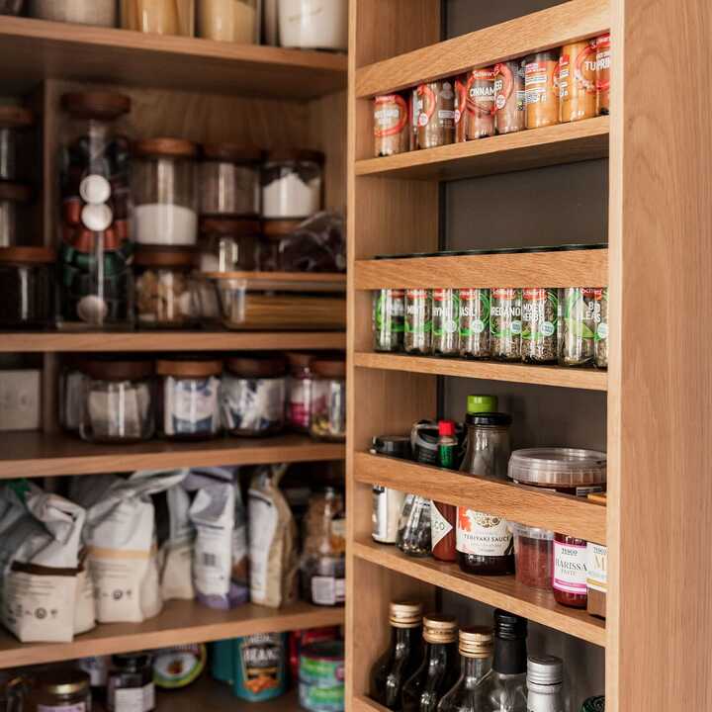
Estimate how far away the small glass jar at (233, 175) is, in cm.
212.1
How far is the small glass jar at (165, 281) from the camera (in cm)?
202.0
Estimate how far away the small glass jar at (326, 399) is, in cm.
200.2
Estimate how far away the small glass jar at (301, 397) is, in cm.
206.4
